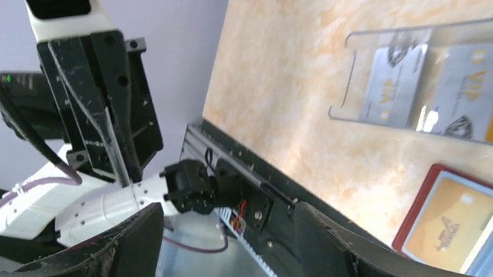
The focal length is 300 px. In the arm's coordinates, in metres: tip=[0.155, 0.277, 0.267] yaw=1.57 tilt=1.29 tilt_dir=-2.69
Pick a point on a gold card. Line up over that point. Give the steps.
Gold card: pixel (460, 215)
Where the gripper would land: (449, 213)
Error right in the picture ≈ 0.009 m
Error up in the picture ≈ -0.002 m
Picture right, in the arm's axes = (cos(yaw), sin(yaw)) = (cos(1.57), sin(1.57)) = (0.001, 1.000)
Picture up, in the arm's axes = (-sin(yaw), cos(yaw)) = (-1.000, 0.001)
Move = error right × picture right + error up × picture up = 0.009 × (0.001, 1.000) + (-0.002) × (-1.000, 0.001) = (0.002, 0.009) m
New position = tip + move = (0.155, 0.277) + (0.002, 0.009) = (0.157, 0.286) m
Length of the move = √(0.002² + 0.009²) = 0.009 m
Lined up to begin with (within 0.02 m)? 0.009 < 0.02, so yes
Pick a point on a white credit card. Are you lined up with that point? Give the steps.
White credit card: pixel (399, 60)
Where the gripper would land: (449, 213)
Error right in the picture ≈ -0.026 m
Error up in the picture ≈ 0.166 m
Picture right, in the arm's axes = (cos(yaw), sin(yaw)) = (cos(1.57), sin(1.57)) = (0.001, 1.000)
Picture up, in the arm's axes = (-sin(yaw), cos(yaw)) = (-1.000, 0.001)
Move = error right × picture right + error up × picture up = -0.026 × (0.001, 1.000) + 0.166 × (-1.000, 0.001) = (-0.166, -0.026) m
New position = tip + move = (0.155, 0.277) + (-0.166, -0.026) = (-0.011, 0.251) m
Length of the move = √((-0.166)² + (-0.026)²) = 0.168 m
Lined up (within 0.02 m)? 0.168 ≥ 0.02, so no
